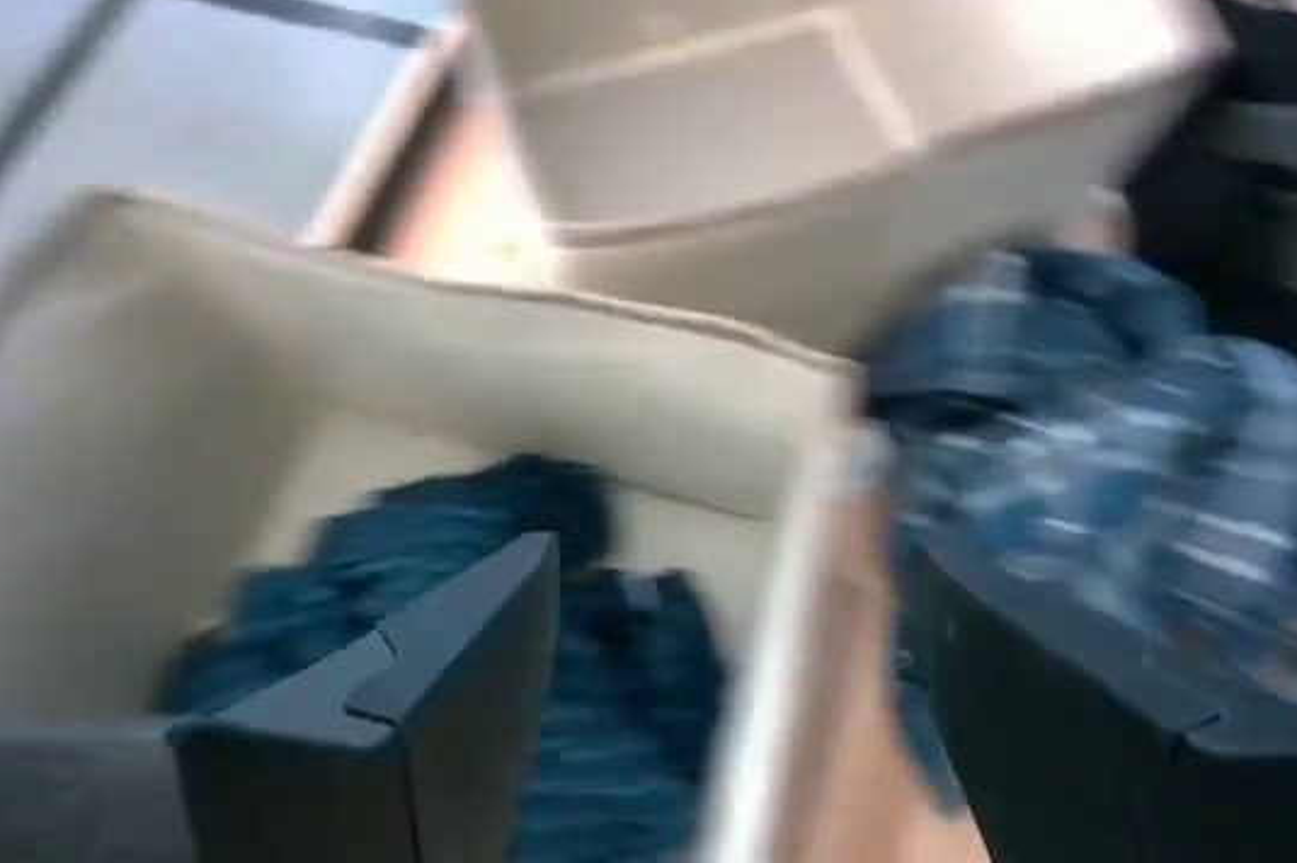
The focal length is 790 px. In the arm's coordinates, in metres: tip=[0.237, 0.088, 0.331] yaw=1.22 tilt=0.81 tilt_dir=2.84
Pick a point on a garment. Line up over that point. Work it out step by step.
Garment: pixel (633, 704)
Going straight down, the gripper lands at: (722, 748)
Offset right in the picture ≈ -0.040 m
Offset up in the picture ≈ 0.018 m
Picture right, in the arm's axes = (cos(yaw), sin(yaw)) = (cos(1.22), sin(1.22)) = (0.344, 0.939)
Picture up, in the arm's axes = (-sin(yaw), cos(yaw)) = (-0.939, 0.344)
Move = offset right × picture right + offset up × picture up = -0.040 × (0.344, 0.939) + 0.018 × (-0.939, 0.344) = (-0.031, -0.031) m
New position = tip + move = (0.237, 0.088) + (-0.031, -0.031) = (0.206, 0.057) m
Length of the move = √((-0.031)² + (-0.031)²) = 0.044 m
Lined up already (within 0.02 m)? 0.044 ≥ 0.02, so no
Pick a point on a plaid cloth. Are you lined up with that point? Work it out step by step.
Plaid cloth: pixel (1167, 476)
Going straight down, the gripper lands at: (722, 748)
Offset right in the picture ≈ 0.198 m
Offset up in the picture ≈ 0.105 m
Picture right, in the arm's axes = (cos(yaw), sin(yaw)) = (cos(1.22), sin(1.22)) = (0.344, 0.939)
Picture up, in the arm's axes = (-sin(yaw), cos(yaw)) = (-0.939, 0.344)
Move = offset right × picture right + offset up × picture up = 0.198 × (0.344, 0.939) + 0.105 × (-0.939, 0.344) = (-0.030, 0.222) m
New position = tip + move = (0.237, 0.088) + (-0.030, 0.222) = (0.207, 0.310) m
Length of the move = √((-0.030)² + 0.222²) = 0.224 m
Lined up (within 0.02 m)? 0.224 ≥ 0.02, so no
